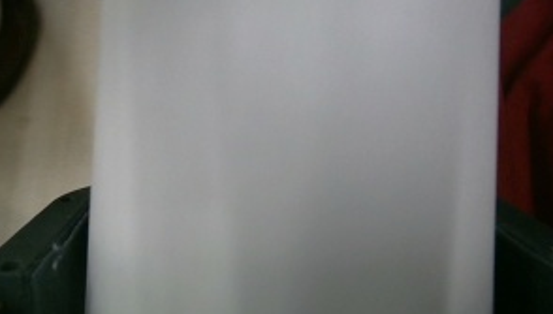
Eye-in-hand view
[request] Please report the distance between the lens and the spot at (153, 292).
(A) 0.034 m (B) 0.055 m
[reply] B
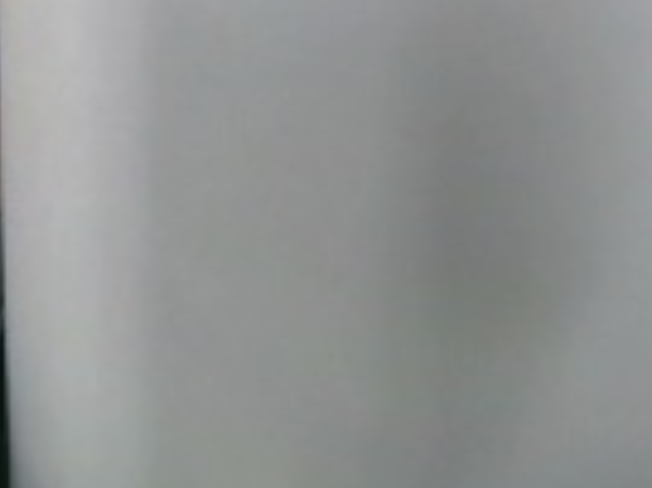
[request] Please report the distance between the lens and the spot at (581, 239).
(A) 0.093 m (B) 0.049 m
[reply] B
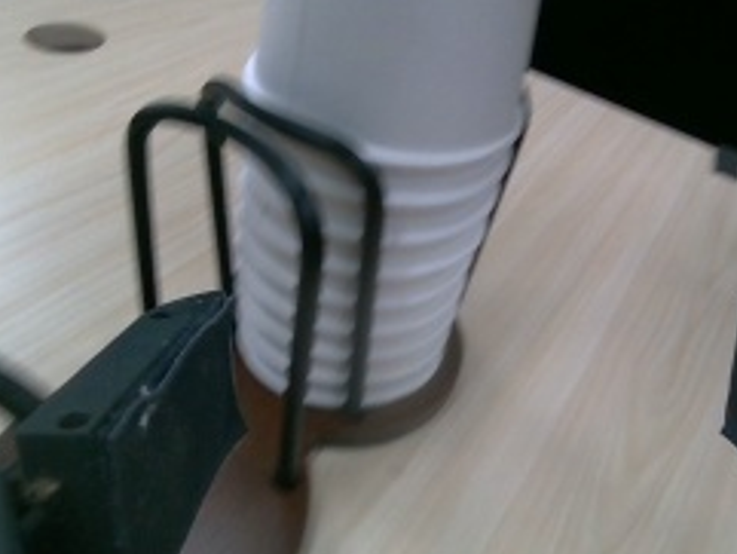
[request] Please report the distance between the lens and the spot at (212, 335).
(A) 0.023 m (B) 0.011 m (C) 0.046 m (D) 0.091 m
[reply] D
